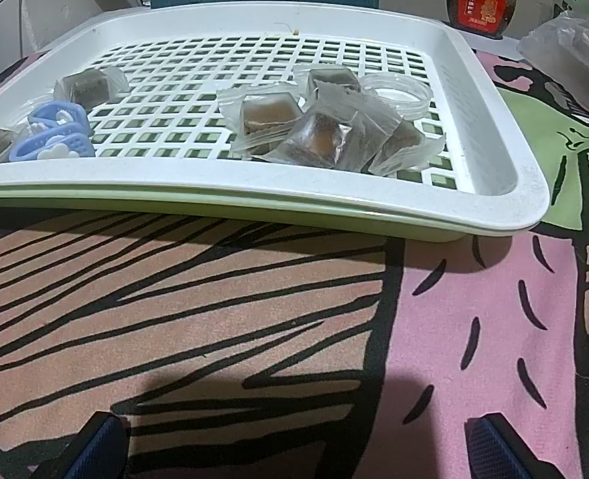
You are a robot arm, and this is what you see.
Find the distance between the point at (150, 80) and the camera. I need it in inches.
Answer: About 10.0 inches
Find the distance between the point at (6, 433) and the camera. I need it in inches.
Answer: About 4.0 inches
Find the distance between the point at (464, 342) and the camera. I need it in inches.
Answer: About 5.0 inches
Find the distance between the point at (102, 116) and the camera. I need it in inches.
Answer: About 8.6 inches
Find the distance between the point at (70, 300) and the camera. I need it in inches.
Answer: About 5.5 inches
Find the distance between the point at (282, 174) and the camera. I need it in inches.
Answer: About 5.1 inches
